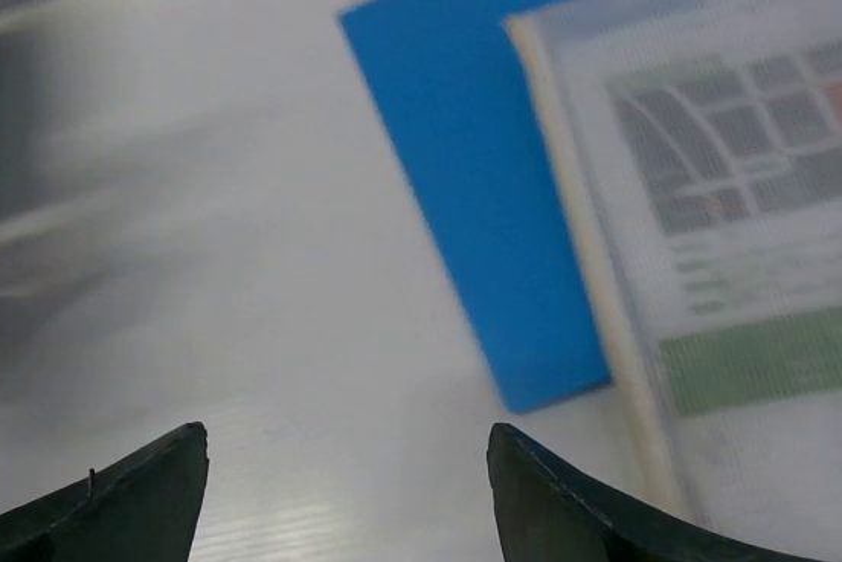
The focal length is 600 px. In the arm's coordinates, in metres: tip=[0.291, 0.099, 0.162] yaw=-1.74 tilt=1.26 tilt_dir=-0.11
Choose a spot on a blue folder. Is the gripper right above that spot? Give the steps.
Blue folder: pixel (440, 64)
Spot straight below the gripper: (424, 518)
Error right in the image ~ 0.022 m
Error up in the image ~ 0.282 m
Image right, in the arm's axes = (cos(yaw), sin(yaw)) = (cos(-1.74), sin(-1.74)) = (-0.168, -0.986)
Image up, in the arm's axes = (-sin(yaw), cos(yaw)) = (0.986, -0.168)
Move = error right * image right + error up * image up = 0.022 * (-0.168, -0.986) + 0.282 * (0.986, -0.168) = (0.274, -0.069) m
Target = tip + move = (0.291, 0.099) + (0.274, -0.069) = (0.565, 0.030) m
Distance to move = sqrt(0.274**2 + (-0.069)**2) = 0.283 m
Lined up (within 0.02 m)? 0.283 >= 0.02, so no
